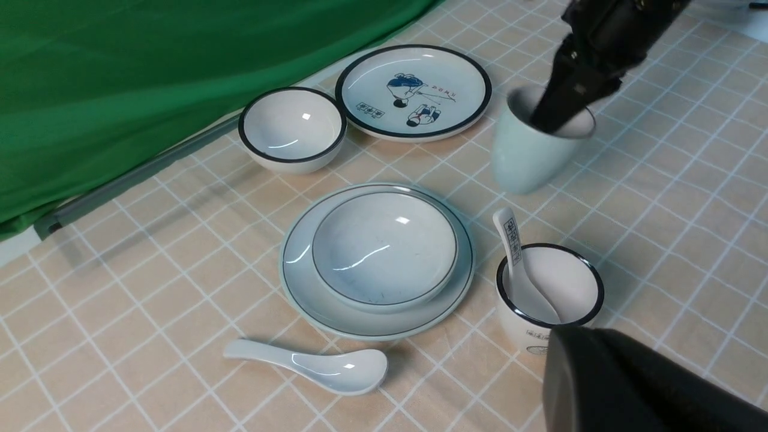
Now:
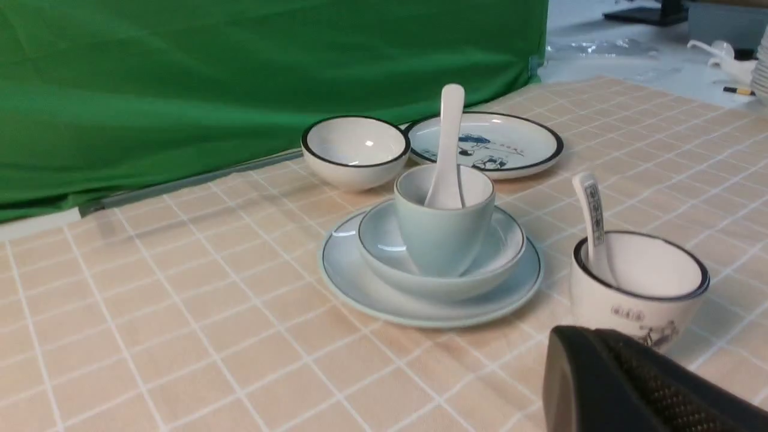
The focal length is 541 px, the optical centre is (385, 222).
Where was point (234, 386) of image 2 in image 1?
[232, 419]
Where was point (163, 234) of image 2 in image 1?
[127, 253]
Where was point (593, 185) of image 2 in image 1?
[510, 219]
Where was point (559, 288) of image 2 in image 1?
[488, 271]
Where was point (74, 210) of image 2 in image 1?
[31, 230]
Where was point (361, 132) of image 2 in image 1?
[296, 106]
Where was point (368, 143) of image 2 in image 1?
[305, 115]
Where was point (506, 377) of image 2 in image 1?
[449, 374]
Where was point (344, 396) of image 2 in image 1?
[323, 414]
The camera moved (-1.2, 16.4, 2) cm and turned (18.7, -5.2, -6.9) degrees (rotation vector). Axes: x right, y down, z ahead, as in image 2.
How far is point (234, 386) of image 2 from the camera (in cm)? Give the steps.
Match in image 1: (232, 419)
Lens distortion: small
With the camera's turn undone = (232, 419) rotated by (-18.7, 5.2, 6.9) degrees = (222, 624)
Disparity in y = 624 − 386 = 238 px
Pixels from centre = 624 − 222 = 402 px
Depth = (focal length × move down − pixels from centre × move ahead) / disparity = (541 × 16.4 − 402 × 2) / 238 = (8872.4 − 804) / 238 = 8068.4 / 238 = 33.9 cm
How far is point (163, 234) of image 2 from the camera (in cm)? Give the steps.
Match in image 1: (127, 253)
Lens distortion: small
With the camera's turn undone = (127, 253) rotated by (-18.7, 5.2, 6.9) degrees = (158, 404)
Disparity in y = 404 − 234 = 170 px
Pixels from centre = 404 − 222 = 182 px
Depth = (focal length × move down − pixels from centre × move ahead) / disparity = (541 × 16.4 − 182 × 2) / 170 = (8872.4 − 364) / 170 = 8508.4 / 170 = 50.0 cm
